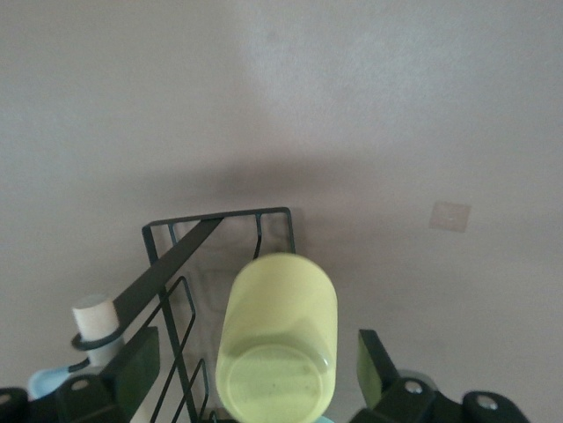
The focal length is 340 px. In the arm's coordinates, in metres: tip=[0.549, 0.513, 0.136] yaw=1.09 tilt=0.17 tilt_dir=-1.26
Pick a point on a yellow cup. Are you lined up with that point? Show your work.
Yellow cup: at (276, 360)
Going straight down, the gripper lands at: (261, 337)
Error right in the image ≈ 0.009 m
Error up in the image ≈ -0.003 m
Image right, in the arm's axes = (cos(yaw), sin(yaw)) = (cos(1.09), sin(1.09)) = (0.462, 0.887)
Image up, in the arm's axes = (-sin(yaw), cos(yaw)) = (-0.887, 0.462)
Move = error right × image right + error up × image up = 0.009 × (0.462, 0.887) + (-0.003) × (-0.887, 0.462) = (0.007, 0.007) m
Target = tip + move = (0.549, 0.513) + (0.007, 0.007) = (0.556, 0.520) m
Distance to move = √(0.007² + 0.007²) = 0.010 m
Lined up (within 0.02 m)? 0.010 < 0.02, so yes
